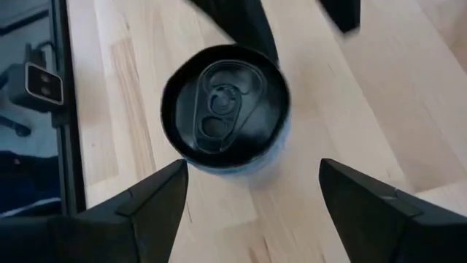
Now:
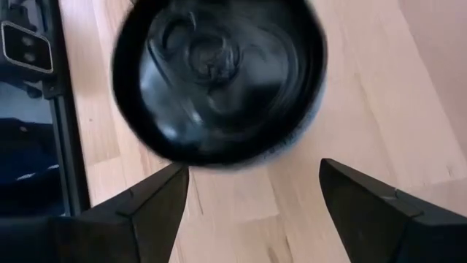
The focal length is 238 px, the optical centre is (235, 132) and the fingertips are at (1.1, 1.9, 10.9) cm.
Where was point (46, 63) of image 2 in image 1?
[58, 96]
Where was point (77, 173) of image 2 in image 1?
[78, 193]
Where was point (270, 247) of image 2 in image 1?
[251, 248]
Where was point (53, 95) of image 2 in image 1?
[60, 123]
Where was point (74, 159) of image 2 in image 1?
[74, 182]
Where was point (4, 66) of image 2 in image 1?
[25, 98]
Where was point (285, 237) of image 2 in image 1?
[264, 239]
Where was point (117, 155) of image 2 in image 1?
[116, 175]
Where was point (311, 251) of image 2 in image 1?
[286, 251]
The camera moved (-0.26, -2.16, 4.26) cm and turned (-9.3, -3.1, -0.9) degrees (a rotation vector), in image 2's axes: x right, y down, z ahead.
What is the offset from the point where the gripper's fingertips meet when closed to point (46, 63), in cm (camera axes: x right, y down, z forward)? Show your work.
In image 1: (58, 96)
Lens distortion: small
With the camera's turn undone = (58, 96) rotated by (9.3, 3.1, 0.9) degrees = (72, 55)
Parallax in x = 72 - 46 = 26 px
Pixels from centre = 72 - 235 = -163 px
Depth = (focal length * move right - pixels from centre * move ahead) / parallax = (238 * (-0.26) - (-163) * 4.26) / 26 = (-61.88 - (-694.38)) / 26 = 632.5 / 26 = 24.3 cm
Right of the camera ≈ -19.6 cm
Down from the camera ≈ -7.1 cm
Offset = (right, down, depth) - fingertips = (-19.6, -7.1, 24.3) - (1.1, 1.9, 10.9) = (-20.7, -9.0, 13.4) cm
Would closing now pinch that exact spot? no
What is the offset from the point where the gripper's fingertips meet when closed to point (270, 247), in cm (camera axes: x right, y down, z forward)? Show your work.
In image 1: (251, 248)
Lens distortion: small
With the camera's turn undone = (251, 248) rotated by (9.3, 3.1, 0.9) degrees = (261, 204)
Parallax in y = 204 - 247 = -43 px
Pixels from centre = 204 - 132 = 72 px
Depth = (focal length * move down - pixels from centre * move ahead) / parallax = (238 * (-2.16) - 72 * 4.26) / (-43) = (-514.08 - 306.72) / (-43) = -820.8 / (-43) = 19.1 cm
Right of the camera = (x - centre x) * depth / focal length = (270 - 235) * 19.1 / 238 = 2.8 cm
Down from the camera = (y - centre y) * depth / focal length = (247 - 132) * 19.1 / 238 = 9.2 cm
Offset = (right, down, depth) - fingertips = (2.8, 9.2, 19.1) - (1.1, 1.9, 10.9) = (1.7, 7.3, 8.2) cm
Would closing now pinch that exact spot? no
